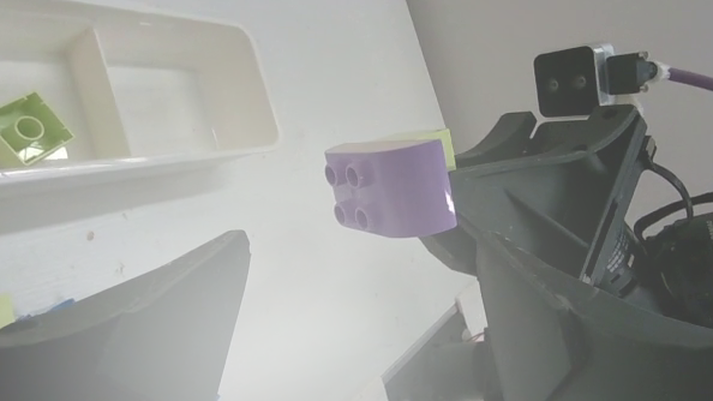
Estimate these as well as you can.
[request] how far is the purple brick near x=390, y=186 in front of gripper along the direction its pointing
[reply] 2 centimetres.
